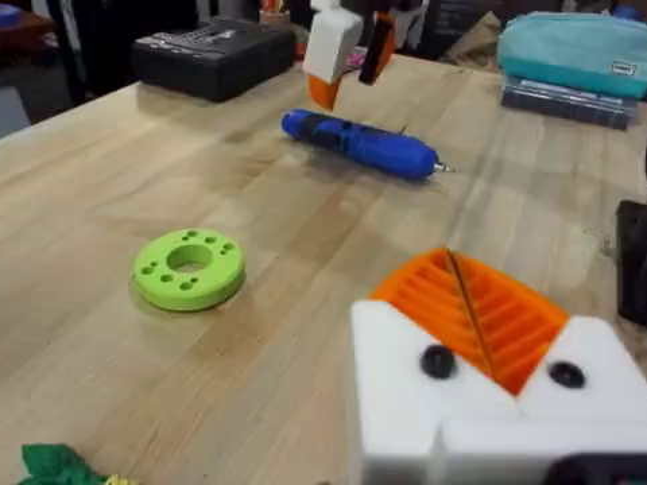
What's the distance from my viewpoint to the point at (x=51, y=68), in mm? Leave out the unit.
3213
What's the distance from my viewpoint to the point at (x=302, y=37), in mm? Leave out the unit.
946
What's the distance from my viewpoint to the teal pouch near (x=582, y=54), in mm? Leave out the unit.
718
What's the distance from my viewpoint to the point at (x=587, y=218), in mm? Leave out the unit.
524
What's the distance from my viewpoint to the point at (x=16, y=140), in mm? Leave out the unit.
601
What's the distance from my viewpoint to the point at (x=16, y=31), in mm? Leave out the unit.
1317
